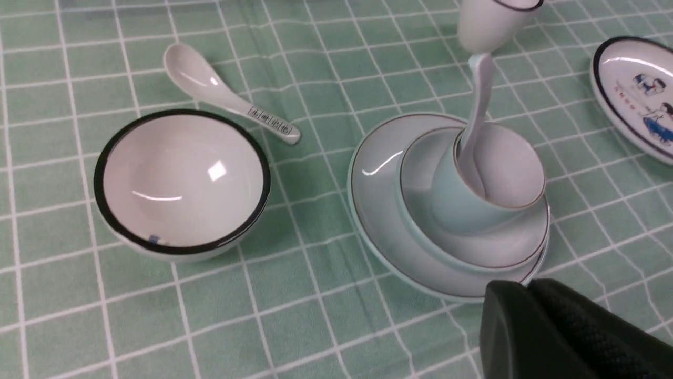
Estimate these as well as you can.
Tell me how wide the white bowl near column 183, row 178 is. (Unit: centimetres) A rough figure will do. 11
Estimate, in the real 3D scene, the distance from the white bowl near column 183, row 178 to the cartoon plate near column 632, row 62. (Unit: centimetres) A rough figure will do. 56
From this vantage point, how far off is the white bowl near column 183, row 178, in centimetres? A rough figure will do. 35
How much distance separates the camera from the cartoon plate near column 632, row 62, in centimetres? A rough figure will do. 59
